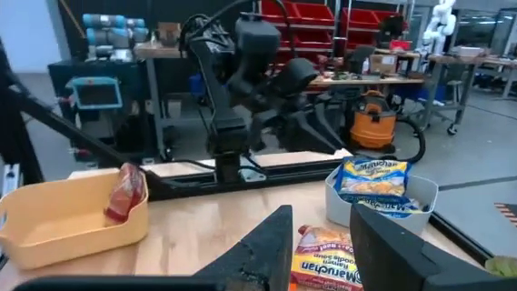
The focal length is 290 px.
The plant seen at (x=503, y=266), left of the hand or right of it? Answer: right
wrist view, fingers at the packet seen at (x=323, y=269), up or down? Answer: down
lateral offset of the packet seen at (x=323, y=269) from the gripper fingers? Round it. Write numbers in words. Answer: right: three centimetres
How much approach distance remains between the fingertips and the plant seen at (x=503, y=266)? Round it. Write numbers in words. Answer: twenty-one centimetres
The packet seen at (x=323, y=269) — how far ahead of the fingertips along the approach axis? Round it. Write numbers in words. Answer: twenty-five centimetres
